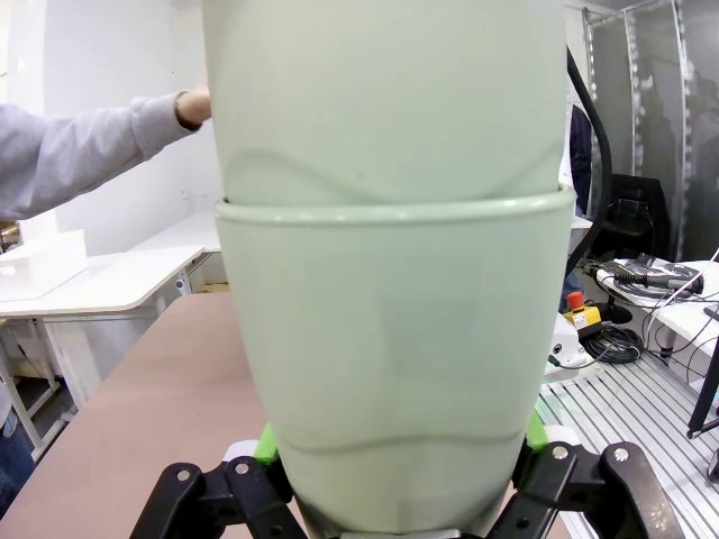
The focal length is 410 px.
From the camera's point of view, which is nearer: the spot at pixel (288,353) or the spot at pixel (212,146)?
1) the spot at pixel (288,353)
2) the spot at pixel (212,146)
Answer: 1) the spot at pixel (288,353)
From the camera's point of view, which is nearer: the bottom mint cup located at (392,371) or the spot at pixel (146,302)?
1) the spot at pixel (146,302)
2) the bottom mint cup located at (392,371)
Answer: 2) the bottom mint cup located at (392,371)
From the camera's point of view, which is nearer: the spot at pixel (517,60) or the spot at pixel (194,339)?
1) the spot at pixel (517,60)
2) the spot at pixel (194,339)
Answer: 1) the spot at pixel (517,60)
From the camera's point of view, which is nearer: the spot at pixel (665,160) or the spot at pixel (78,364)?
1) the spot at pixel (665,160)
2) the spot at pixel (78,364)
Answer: 2) the spot at pixel (78,364)
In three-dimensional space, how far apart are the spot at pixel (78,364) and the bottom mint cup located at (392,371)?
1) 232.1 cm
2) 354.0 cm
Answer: 1) 232.1 cm
